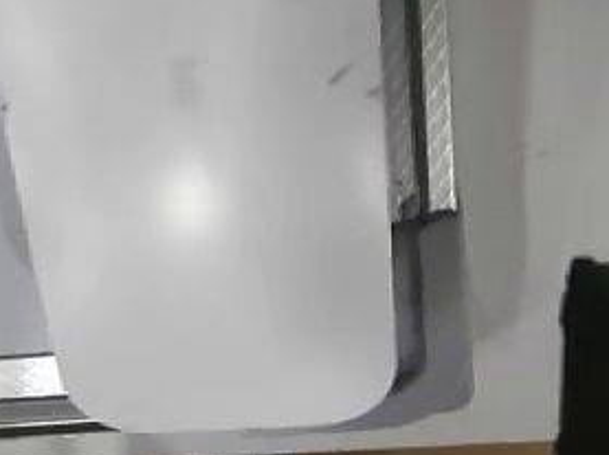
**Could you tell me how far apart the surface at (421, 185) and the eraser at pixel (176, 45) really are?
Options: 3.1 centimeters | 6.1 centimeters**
6.1 centimeters

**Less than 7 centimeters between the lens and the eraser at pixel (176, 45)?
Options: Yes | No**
No

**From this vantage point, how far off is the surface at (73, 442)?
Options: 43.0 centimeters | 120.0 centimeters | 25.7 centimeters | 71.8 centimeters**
25.7 centimeters

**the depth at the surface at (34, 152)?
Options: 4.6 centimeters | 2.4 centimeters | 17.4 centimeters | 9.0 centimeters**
17.4 centimeters

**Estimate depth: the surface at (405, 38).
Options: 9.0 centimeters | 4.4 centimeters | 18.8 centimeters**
18.8 centimeters

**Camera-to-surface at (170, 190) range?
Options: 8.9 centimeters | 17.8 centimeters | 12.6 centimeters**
17.8 centimeters

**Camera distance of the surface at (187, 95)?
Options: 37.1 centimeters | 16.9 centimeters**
16.9 centimeters

